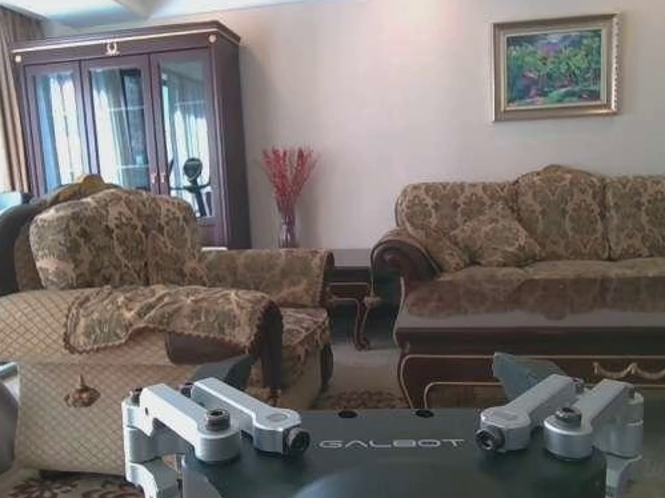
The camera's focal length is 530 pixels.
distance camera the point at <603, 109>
That's 3.393 m.

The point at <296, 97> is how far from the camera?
The camera is 3.806 m from the point at <296, 97>.

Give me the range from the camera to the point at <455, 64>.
Close to 3.561 m.

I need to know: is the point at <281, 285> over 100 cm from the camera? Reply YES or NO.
YES.

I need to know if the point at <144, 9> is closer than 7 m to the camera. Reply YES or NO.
YES.

